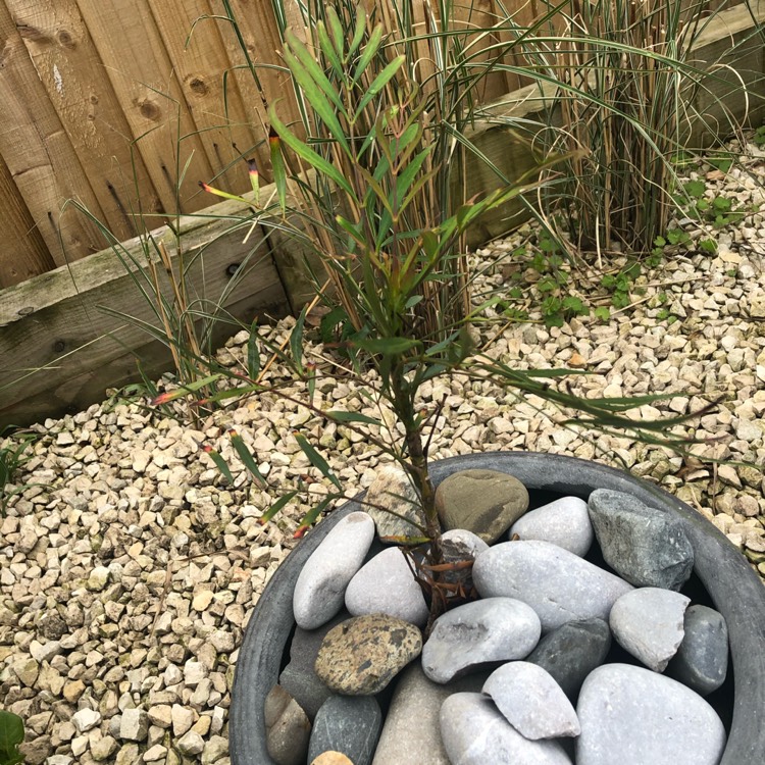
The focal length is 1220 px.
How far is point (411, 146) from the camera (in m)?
0.87
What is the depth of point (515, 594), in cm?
105.4
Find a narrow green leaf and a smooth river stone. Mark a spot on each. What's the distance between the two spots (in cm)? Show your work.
Narrow green leaf: pixel (316, 96), depth ≈ 81.4 cm
Smooth river stone: pixel (547, 580), depth ≈ 105.4 cm
Gap in the image plane ≈ 40.8 cm
Depth gap = 105.4 - 81.4 = 24.0 cm
Total distance = √(gap in the image plane² + depth gap²) = √(40.8² + 24.0²) = 47.3 cm
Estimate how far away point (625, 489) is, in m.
1.12
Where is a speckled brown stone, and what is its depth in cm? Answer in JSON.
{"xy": [366, 653], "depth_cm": 103.4}
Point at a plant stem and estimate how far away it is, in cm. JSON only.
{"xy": [422, 490], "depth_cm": 103.2}
